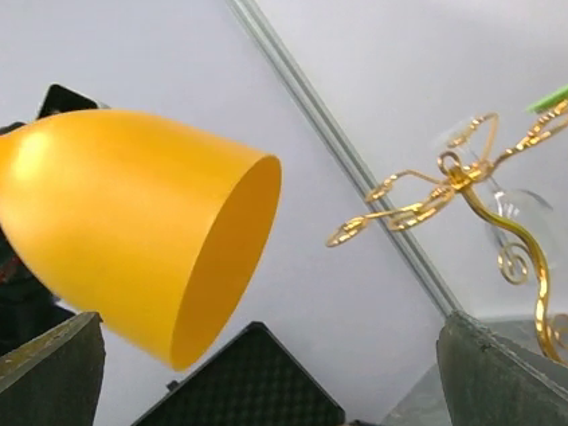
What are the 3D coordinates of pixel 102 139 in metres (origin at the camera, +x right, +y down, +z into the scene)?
(-0.060, -0.024, 0.195)

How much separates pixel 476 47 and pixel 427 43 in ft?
0.246

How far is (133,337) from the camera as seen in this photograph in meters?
0.192

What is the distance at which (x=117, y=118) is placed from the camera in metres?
0.207

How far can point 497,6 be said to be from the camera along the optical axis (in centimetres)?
70.6

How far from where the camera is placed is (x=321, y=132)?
1.052 metres

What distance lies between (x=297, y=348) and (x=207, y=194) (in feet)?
2.685

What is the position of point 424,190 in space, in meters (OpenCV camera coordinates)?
(0.233, -0.037, 0.971)

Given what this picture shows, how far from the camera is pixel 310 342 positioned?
97.2 centimetres

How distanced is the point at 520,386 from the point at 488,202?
0.817 metres

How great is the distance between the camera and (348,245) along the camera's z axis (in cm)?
103.7

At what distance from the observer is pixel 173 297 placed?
174 millimetres

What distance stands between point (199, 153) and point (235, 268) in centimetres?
5.0

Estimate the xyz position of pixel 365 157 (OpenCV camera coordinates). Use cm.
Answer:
(14.5, -9.6, 104.5)

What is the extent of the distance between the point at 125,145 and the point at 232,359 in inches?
28.34

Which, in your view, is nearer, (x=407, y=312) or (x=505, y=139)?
(x=505, y=139)

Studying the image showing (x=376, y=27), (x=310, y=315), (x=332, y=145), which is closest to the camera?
(x=376, y=27)

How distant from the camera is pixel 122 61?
37.12 inches

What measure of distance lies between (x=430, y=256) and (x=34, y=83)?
719 mm

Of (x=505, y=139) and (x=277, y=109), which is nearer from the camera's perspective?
(x=505, y=139)

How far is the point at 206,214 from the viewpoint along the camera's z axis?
0.570ft

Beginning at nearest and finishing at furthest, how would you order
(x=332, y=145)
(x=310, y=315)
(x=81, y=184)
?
(x=81, y=184) → (x=310, y=315) → (x=332, y=145)

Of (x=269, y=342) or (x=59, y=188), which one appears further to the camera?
(x=269, y=342)
